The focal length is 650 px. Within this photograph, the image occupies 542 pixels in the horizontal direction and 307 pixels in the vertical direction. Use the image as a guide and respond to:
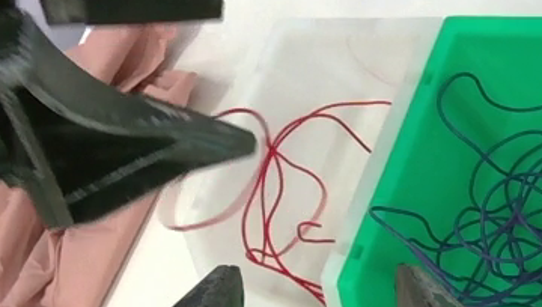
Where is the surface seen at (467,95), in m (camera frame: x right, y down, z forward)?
(0.097, -0.028, 0.316)

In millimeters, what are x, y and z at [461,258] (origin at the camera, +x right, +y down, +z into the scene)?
(99, 54, 326)

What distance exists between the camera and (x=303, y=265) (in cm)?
40.7

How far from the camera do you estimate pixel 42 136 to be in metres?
0.210

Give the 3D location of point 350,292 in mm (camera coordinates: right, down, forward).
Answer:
(36, 62, 284)

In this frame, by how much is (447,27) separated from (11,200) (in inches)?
16.77

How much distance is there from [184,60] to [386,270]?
1.189 feet

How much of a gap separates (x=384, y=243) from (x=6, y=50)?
17.8 cm

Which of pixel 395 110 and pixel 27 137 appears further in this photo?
pixel 395 110

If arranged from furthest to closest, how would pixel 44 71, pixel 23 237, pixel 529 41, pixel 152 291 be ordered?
pixel 23 237 → pixel 152 291 → pixel 529 41 → pixel 44 71

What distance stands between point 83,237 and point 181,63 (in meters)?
0.179

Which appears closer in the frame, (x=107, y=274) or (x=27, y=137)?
(x=27, y=137)

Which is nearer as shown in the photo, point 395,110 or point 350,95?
point 395,110

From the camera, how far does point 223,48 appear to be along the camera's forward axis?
1.873 ft

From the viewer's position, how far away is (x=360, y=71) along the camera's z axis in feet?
1.310

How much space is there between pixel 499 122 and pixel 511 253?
2.67 inches

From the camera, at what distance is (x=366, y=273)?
0.933ft

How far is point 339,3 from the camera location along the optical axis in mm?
499

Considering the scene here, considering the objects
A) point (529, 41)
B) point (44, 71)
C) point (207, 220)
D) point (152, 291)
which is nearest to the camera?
point (44, 71)

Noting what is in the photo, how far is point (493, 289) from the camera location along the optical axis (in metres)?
0.314

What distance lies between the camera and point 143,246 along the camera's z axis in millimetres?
524

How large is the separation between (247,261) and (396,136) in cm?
14.0

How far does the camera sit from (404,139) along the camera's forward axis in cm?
30.0
